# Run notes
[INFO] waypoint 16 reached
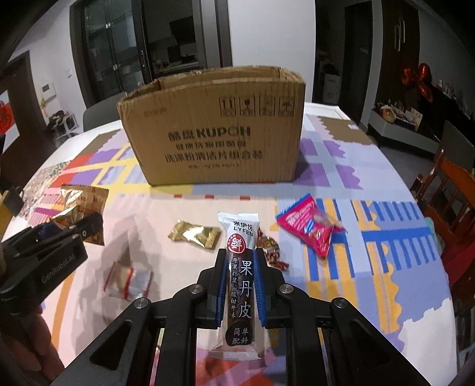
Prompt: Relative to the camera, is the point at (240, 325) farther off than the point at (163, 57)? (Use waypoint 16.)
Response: No.

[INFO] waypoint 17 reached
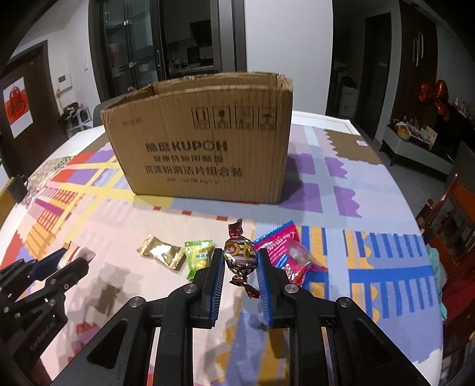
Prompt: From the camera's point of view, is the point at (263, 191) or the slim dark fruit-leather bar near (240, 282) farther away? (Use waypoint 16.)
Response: point at (263, 191)

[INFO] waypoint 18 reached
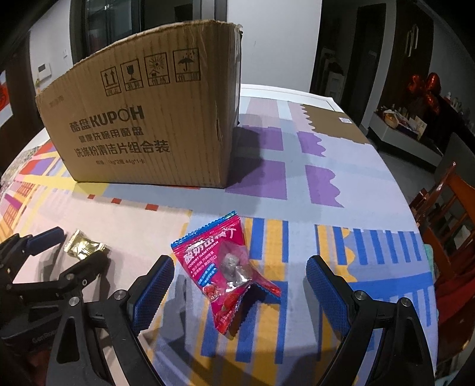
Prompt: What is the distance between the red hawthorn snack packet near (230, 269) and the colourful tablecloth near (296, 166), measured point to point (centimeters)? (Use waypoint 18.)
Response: 15.4

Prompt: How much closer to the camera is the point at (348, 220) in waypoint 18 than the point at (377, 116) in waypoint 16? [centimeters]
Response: 139.7

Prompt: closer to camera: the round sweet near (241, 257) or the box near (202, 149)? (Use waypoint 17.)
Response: round sweet

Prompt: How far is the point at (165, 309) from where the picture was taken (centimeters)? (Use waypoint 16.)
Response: 6.3

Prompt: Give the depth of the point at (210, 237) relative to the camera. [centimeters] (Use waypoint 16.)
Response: 20.4

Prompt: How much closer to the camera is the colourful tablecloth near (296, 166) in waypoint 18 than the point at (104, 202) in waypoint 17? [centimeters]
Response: 5.2

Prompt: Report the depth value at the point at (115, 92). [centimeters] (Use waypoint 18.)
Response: 9.6

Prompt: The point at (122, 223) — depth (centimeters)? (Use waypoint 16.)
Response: 23.3

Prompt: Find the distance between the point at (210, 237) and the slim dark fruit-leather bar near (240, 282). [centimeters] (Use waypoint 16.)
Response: 11.3

